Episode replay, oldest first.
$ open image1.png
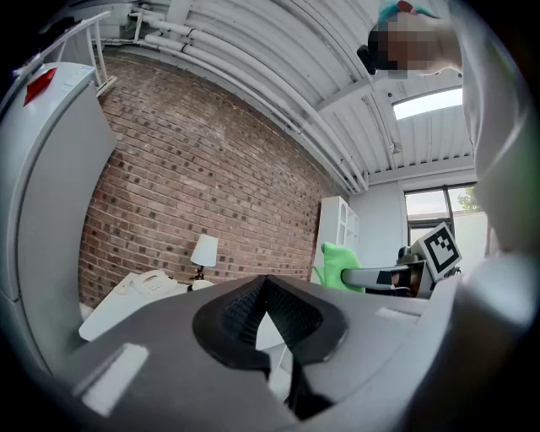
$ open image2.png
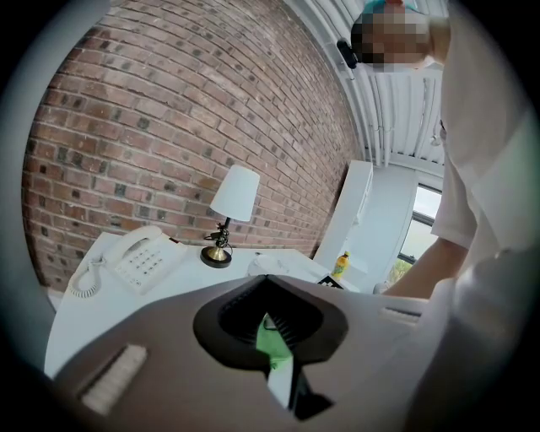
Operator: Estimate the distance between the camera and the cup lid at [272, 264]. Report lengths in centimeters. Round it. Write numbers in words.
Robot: Twenty-five centimetres.
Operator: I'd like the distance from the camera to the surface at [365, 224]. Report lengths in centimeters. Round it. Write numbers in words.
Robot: Two hundred nineteen centimetres.
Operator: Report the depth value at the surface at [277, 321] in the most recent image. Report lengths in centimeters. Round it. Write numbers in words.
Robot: Nine centimetres.
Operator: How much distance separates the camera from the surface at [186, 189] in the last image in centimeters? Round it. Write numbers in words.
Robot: Forty-four centimetres.
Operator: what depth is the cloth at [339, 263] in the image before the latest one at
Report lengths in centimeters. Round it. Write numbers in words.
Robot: Twenty centimetres.
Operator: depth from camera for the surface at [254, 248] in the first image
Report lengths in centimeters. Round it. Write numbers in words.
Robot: One hundred ten centimetres.
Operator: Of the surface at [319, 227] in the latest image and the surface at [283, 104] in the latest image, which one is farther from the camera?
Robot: The surface at [319, 227] in the latest image.
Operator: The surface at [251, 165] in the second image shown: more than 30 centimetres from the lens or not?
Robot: Yep.
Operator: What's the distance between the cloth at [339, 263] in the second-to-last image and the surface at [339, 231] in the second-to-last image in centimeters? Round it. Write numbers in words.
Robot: One hundred fifty-three centimetres.
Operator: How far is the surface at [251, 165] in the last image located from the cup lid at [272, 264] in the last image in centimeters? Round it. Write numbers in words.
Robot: Fifty centimetres.
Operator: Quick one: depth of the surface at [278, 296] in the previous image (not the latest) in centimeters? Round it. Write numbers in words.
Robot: Nine centimetres.
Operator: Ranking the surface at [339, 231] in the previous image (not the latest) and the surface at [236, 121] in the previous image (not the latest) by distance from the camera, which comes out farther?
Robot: The surface at [339, 231] in the previous image (not the latest).
